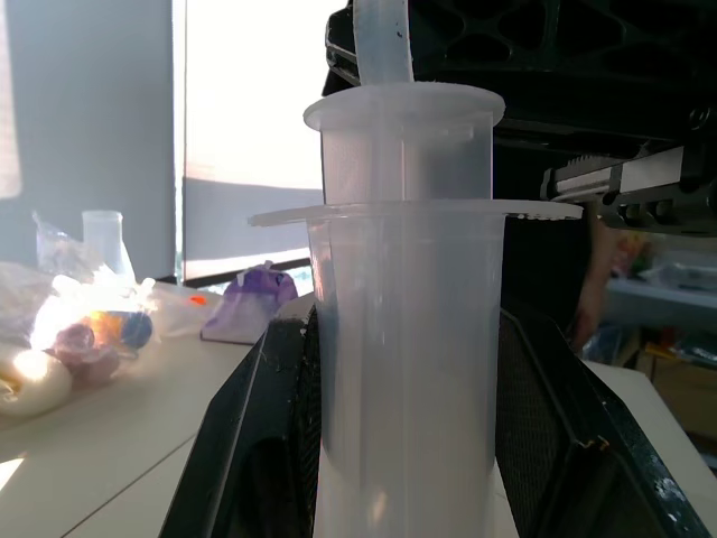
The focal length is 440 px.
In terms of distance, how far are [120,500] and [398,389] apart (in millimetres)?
297

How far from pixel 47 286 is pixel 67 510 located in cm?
23.3

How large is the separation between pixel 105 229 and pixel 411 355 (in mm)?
647

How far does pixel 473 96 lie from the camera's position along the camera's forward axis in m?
0.070

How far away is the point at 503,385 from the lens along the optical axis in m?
0.081

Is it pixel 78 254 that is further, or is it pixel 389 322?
pixel 78 254

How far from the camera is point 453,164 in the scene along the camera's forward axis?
74mm

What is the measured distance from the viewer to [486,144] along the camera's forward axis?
76 mm

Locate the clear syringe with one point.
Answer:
(403,337)

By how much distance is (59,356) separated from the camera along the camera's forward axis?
1.217 ft

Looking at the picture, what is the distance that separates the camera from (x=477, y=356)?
7.8 cm

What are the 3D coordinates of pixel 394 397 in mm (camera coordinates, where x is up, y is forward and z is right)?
(-22, 78, 6)

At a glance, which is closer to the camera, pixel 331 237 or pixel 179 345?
pixel 331 237

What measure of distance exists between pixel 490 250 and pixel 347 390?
0.118ft

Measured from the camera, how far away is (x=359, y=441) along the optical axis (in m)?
0.081

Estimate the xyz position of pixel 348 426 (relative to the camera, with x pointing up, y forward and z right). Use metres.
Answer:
(-0.029, 0.082, -0.002)

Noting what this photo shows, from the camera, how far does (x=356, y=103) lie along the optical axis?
7.2 centimetres
